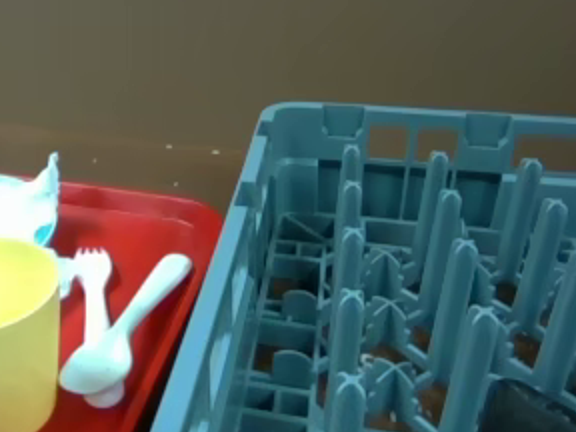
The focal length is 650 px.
I'm checking: point (375, 211) further than 60 cm from the camera? No
Need depth of point (543, 73) from the camera. About 58.4 cm.
Compute the depth difference, point (395, 83) minus point (567, 373). Looks like 24.9 cm.
camera to point (483, 59) distance pls Estimated at 58.2 cm.
Quick one: point (123, 5) or point (335, 167), which is farther out from the camera? Point (123, 5) is farther.
Kindly provide the distance between point (543, 73) and point (375, 211). Looks like 21.7 cm.
I need the actual distance from point (567, 373) to point (123, 5), not the on-screen one. Close to 46.7 cm.
